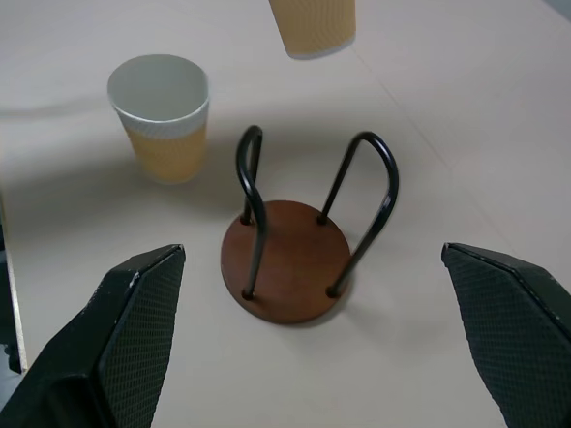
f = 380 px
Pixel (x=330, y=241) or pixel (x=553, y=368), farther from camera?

pixel (x=330, y=241)

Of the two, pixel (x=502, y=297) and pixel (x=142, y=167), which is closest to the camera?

pixel (x=502, y=297)

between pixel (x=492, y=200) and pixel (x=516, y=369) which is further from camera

pixel (x=492, y=200)

